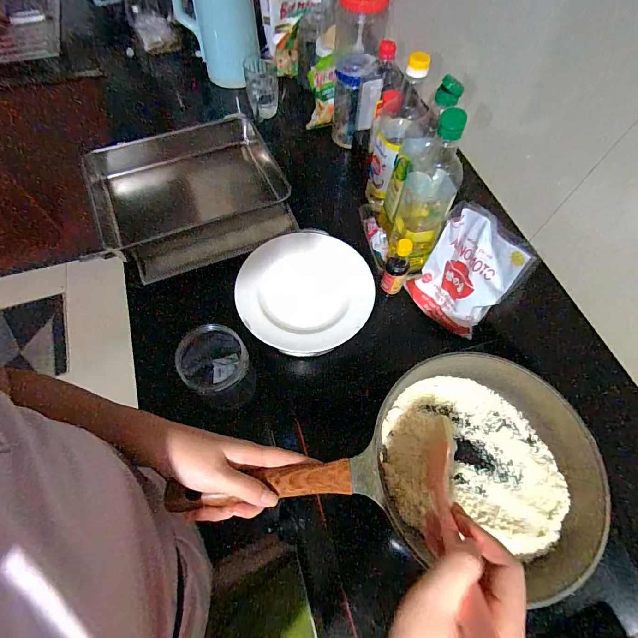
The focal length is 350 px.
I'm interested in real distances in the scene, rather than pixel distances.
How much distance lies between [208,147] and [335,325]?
22.94 inches

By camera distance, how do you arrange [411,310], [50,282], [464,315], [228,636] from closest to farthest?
[228,636], [464,315], [411,310], [50,282]

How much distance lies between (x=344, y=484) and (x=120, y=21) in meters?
1.635

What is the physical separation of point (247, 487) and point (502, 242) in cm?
46.8

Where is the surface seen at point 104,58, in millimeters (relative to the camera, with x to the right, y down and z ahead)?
(-775, -943, 1256)

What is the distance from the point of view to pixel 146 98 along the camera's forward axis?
50.19 inches

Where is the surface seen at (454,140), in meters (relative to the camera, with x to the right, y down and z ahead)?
(0.180, -0.238, 0.472)

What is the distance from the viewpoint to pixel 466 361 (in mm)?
445

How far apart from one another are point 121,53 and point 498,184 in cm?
141.1

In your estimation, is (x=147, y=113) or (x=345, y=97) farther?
(x=147, y=113)

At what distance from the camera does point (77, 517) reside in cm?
22.4

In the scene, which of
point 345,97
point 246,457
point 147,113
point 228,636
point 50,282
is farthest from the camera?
point 50,282

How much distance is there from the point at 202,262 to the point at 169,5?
0.840 meters

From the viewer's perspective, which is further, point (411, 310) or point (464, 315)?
point (411, 310)

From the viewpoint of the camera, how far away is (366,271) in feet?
1.885

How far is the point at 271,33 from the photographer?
0.956 meters

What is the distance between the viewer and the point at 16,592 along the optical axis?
17.7cm

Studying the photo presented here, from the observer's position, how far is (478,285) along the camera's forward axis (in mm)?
567

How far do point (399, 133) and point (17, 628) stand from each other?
0.773 metres

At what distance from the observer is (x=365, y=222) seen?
0.720m

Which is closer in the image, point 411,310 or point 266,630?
point 266,630

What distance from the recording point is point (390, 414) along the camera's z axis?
43.1cm

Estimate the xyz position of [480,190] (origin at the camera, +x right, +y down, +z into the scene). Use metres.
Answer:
(0.243, -0.194, 0.532)
